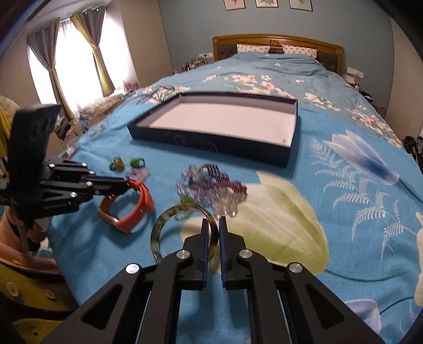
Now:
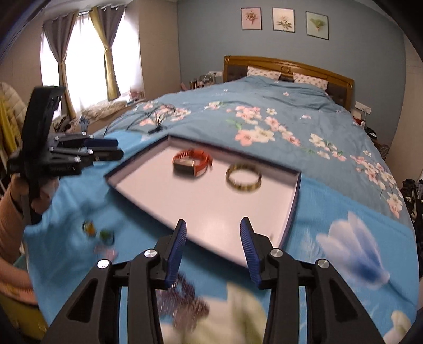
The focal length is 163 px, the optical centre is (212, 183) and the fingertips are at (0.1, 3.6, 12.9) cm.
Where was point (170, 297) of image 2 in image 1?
[207, 189]
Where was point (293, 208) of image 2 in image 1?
[297, 124]
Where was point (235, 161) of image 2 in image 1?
[240, 102]
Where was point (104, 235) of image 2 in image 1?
[133, 163]
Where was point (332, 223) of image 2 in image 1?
[333, 134]
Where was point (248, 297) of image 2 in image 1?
[279, 180]
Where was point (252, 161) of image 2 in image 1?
[254, 99]
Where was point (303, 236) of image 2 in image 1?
[310, 140]
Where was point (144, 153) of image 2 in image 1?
[161, 107]
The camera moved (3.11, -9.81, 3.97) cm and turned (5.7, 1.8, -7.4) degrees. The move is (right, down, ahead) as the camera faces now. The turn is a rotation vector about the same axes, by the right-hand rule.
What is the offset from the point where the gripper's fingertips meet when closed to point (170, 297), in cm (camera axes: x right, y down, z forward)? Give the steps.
Match in image 1: (207, 189)
Lens distortion: too large to triangulate
Depth by eye ≈ 13.4 cm
Right of the camera ≈ -4.4 cm
Down from the camera ≈ 11.9 cm
Offset = (right, down, depth) − fingertips = (-4.4, 11.9, 13.4) − (0.1, 3.6, 12.9) = (-4.5, 8.3, 0.5) cm
Between the fingers? no
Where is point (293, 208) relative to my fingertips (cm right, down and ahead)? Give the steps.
Match in image 1: (297, 124)
Lens distortion: too large to triangulate
Depth by eye ≈ 19.5 cm
Right of the camera ≈ 10.7 cm
Down from the camera ≈ 3.3 cm
Offset = (right, down, depth) − fingertips = (10.7, 3.3, 19.5) − (0.1, 3.6, 12.9) = (10.6, -0.3, 6.6) cm
Between the fingers? no
